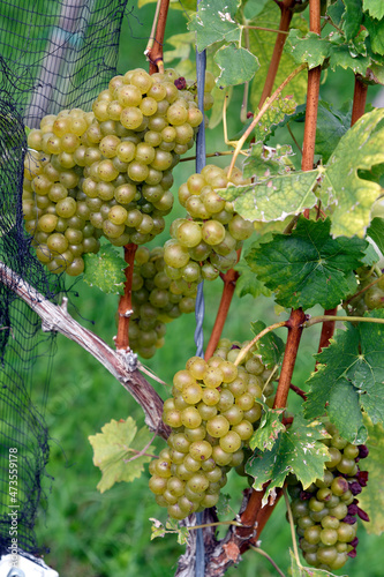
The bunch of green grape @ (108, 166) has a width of 101 millimetres.
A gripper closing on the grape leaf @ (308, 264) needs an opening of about 71 millimetres.
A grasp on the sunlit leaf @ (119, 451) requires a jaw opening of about 50 millimetres.
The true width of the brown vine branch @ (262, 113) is 4 millimetres.
